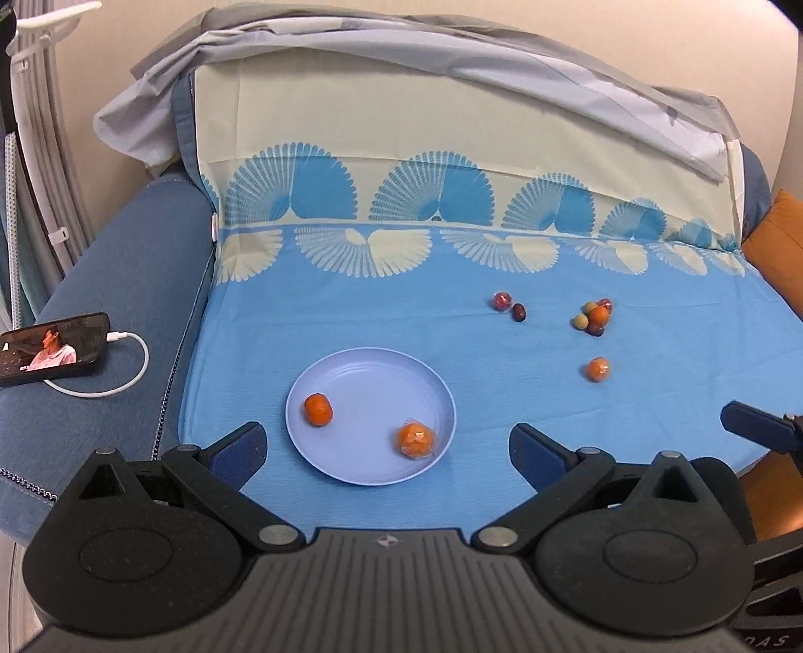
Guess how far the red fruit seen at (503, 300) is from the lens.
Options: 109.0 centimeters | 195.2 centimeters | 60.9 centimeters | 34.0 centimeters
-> 60.9 centimeters
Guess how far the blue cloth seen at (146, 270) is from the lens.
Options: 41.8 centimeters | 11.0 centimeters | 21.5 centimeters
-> 41.8 centimeters
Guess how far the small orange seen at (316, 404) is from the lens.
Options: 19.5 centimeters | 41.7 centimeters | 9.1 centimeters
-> 41.7 centimeters
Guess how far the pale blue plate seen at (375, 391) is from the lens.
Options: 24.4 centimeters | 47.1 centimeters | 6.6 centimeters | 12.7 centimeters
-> 47.1 centimeters
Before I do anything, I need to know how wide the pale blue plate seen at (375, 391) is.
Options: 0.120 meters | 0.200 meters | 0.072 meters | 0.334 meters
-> 0.200 meters
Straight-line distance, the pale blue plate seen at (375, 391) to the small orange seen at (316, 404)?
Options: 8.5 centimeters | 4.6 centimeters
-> 8.5 centimeters
